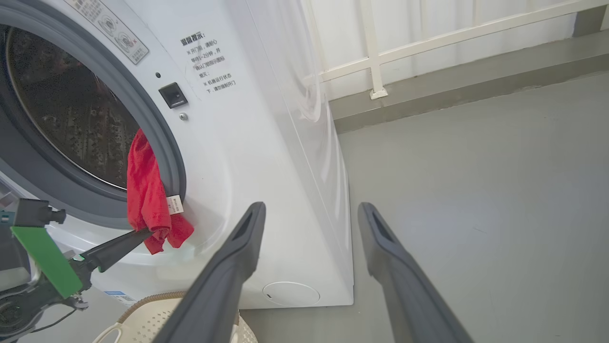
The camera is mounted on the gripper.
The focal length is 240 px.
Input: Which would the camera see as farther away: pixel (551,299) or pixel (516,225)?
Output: Pixel (516,225)
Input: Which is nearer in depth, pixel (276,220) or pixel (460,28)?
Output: Pixel (276,220)
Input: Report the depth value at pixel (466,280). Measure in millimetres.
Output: ~393 millimeters
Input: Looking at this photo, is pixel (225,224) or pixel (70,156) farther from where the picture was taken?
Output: Pixel (70,156)
